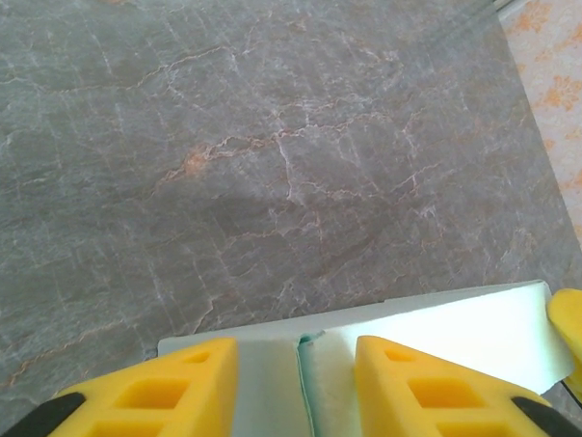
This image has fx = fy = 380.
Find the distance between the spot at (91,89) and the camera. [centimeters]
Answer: roughly 18.0 cm
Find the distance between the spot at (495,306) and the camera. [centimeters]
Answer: roughly 14.9 cm
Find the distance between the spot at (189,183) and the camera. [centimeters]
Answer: roughly 19.7 cm
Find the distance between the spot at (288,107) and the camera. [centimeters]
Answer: roughly 25.7 cm
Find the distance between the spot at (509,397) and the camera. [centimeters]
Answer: roughly 6.3 cm
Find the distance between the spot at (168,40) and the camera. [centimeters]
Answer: roughly 21.5 cm
